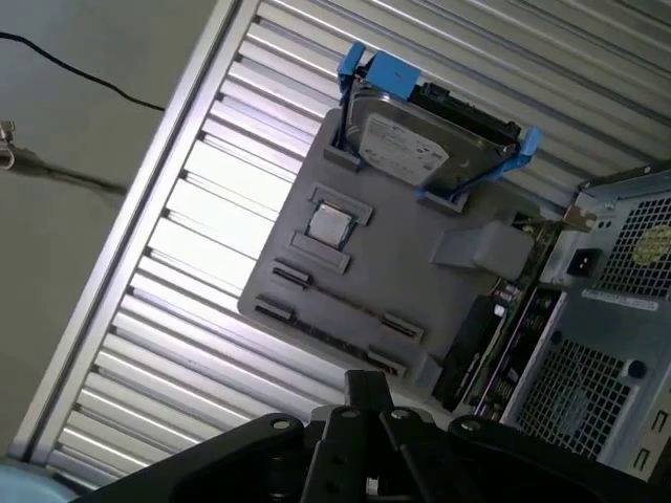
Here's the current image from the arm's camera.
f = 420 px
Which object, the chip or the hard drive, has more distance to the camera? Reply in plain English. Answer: The chip sits farther back.
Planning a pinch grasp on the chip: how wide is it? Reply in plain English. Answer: My estimate is 1.3 in.
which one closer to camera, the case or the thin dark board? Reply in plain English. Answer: That would be the case.
